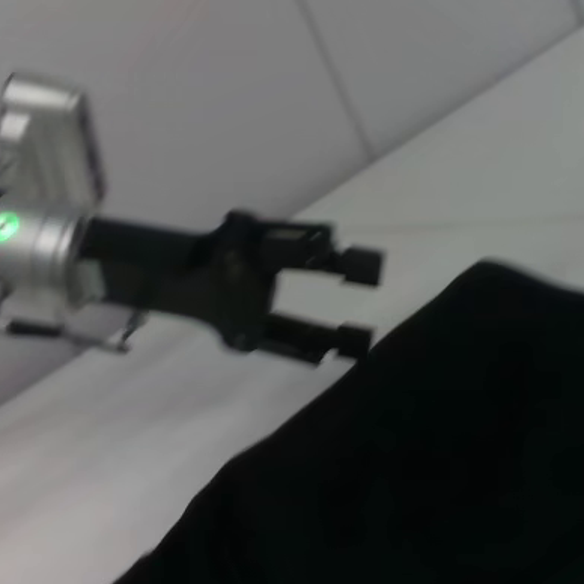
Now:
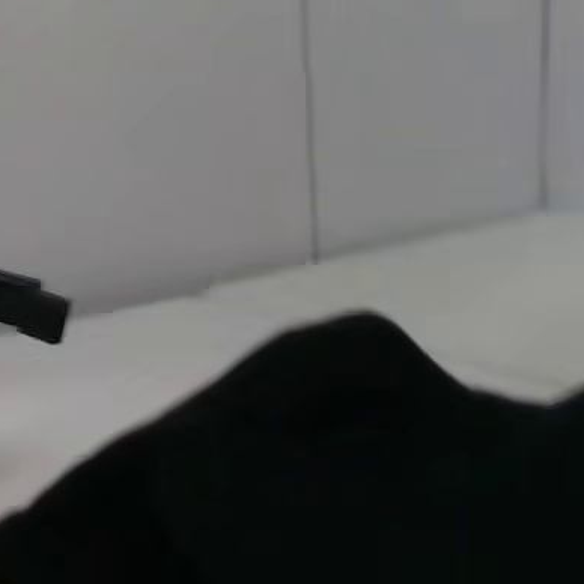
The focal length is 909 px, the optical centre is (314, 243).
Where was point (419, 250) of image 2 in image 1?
[470, 113]
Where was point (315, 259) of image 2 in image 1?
[372, 160]
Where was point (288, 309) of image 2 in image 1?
[357, 221]
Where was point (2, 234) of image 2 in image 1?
hidden
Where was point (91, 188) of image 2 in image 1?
[138, 173]
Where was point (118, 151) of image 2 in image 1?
[149, 128]
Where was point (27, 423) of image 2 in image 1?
[150, 415]
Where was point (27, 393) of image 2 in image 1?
[143, 385]
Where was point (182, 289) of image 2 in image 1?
hidden
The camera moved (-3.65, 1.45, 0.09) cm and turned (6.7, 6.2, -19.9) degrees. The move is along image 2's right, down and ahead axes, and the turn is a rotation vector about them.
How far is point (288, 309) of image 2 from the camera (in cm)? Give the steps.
In image 1: (357, 221)
Lens distortion: small
Without the rotation = (357, 221) rotated by (-6.7, -6.2, 19.9) degrees = (247, 325)
Disparity in x = 247 - 288 = -41 px
Pixels from centre = 247 - 314 = -67 px
Depth = (focal length × move right - pixels from centre × move ahead) / disparity = (909 × (-3.65) - (-67) × 0.09) / (-41) = (-3317.85 - (-6.03)) / (-41) = -3311.82 / (-41) = 80.8 cm
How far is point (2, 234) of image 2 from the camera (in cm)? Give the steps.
In image 1: hidden, so can't triangulate
Estimated depth ≈ 84.0 cm
